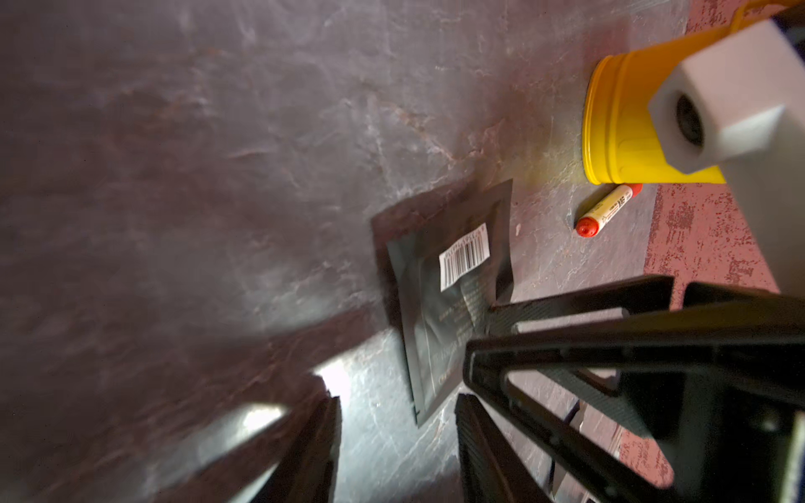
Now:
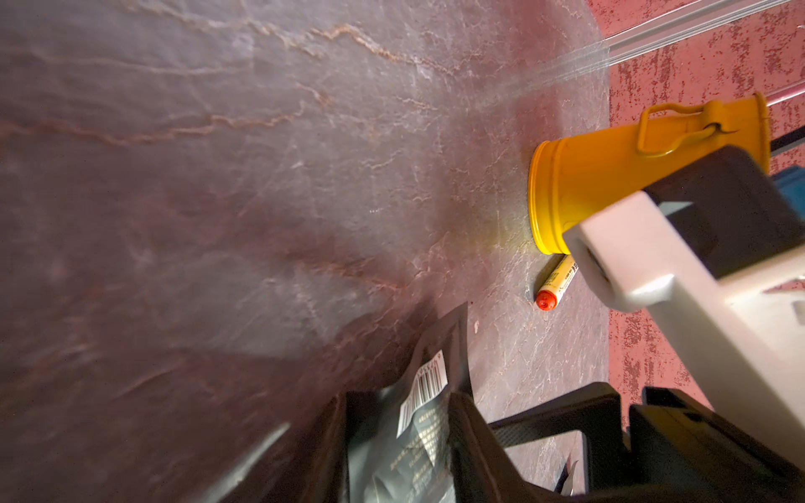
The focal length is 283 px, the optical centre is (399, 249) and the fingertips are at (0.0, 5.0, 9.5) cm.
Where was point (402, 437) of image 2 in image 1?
[446, 291]
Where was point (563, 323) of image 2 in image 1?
[597, 263]
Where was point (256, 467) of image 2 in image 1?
[328, 272]
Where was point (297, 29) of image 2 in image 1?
out of view
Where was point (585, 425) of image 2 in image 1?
[629, 304]
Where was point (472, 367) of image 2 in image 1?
[512, 261]
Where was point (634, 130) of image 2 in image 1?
[722, 31]
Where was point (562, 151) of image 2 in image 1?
[630, 61]
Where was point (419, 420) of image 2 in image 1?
[464, 284]
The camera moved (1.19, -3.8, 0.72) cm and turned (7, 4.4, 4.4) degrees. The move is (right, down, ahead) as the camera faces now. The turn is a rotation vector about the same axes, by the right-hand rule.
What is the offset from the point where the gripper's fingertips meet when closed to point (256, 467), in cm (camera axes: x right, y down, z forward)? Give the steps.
Same point in image 1: (328, 272)
Lens distortion: small
With the camera's turn undone = (328, 272) rotated by (-7, -4.4, -4.4) degrees = (306, 315)
Shift in y = 315 - 467 = -152 px
Pixels from centre = 315 - 249 = 66 px
Depth = (focal length × move down - pixels from centre × move ahead) / shift = (283 × (-3.8) - 66 × 0.72) / (-152) = (-1075.4 - 47.52) / (-152) = -1122.92 / (-152) = 7.4 cm
Right of the camera ≈ -3.8 cm
Down from the camera ≈ 5.4 cm
From the fingertips = (right, down, depth) - fingertips = (-3.8, 5.4, 7.4) - (0.0, 5.0, 9.5) = (-3.8, 0.4, -2.1) cm
Between the fingers? maybe
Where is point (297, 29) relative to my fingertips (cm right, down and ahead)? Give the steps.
Same point in image 1: out of view, so can't triangulate
Depth ≈ 8.6 cm
Right of the camera ≈ -3.1 cm
Down from the camera ≈ -6.3 cm
From the fingertips = (right, down, depth) - fingertips = (-3.1, -6.3, 8.6) - (0.0, 5.0, 9.5) = (-3.1, -11.3, -0.9) cm
Between the fingers? no
